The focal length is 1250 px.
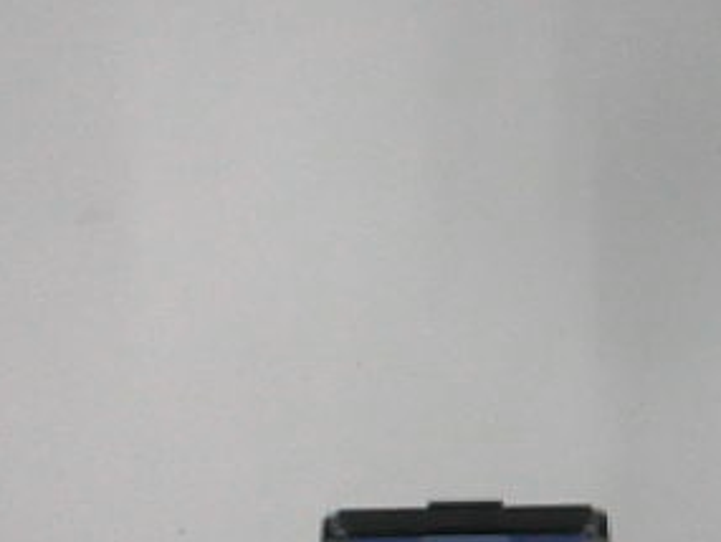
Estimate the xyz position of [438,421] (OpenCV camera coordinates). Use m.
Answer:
(0.015, 0.029, 0.237)

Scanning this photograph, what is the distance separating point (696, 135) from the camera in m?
0.241

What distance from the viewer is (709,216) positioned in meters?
0.238

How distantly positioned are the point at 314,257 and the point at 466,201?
31mm

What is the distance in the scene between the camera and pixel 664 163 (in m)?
0.241

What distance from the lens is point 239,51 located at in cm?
25.3

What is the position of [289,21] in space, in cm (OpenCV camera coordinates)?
(-1.4, -4.9, 25.3)

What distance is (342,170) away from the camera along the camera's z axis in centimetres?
24.7

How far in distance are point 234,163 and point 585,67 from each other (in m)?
0.071

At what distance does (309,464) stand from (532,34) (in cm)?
9.5

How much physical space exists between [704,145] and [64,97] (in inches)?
4.94

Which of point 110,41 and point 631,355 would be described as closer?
point 631,355

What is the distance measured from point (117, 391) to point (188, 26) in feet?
0.240

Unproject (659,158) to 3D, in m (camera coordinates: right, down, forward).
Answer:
(0.058, -0.022, 0.241)

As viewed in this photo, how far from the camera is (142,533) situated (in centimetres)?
23.9

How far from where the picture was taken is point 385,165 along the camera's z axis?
0.808 feet

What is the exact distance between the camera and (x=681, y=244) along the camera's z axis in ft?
0.780

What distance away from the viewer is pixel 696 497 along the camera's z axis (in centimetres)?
23.0
